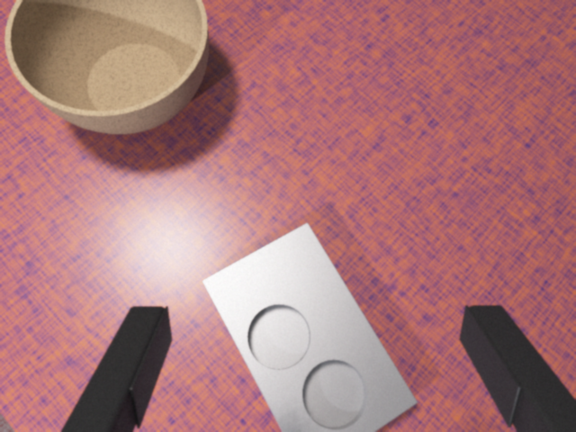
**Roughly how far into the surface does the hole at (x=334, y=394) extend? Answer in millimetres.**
12

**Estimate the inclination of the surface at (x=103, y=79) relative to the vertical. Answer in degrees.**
90

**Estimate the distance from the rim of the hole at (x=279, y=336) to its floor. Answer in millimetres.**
11

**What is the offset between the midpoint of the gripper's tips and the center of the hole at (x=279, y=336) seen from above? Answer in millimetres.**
7

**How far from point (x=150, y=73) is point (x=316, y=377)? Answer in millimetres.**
294

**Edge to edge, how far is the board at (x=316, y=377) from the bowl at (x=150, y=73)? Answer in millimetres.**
123

